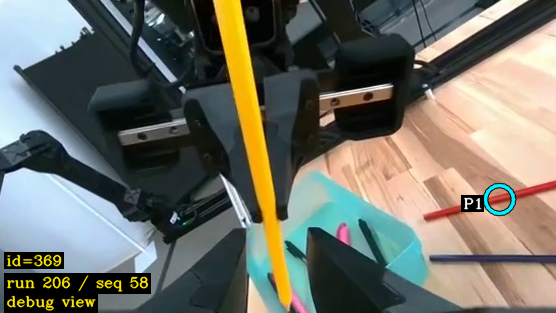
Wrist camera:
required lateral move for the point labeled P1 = Right.
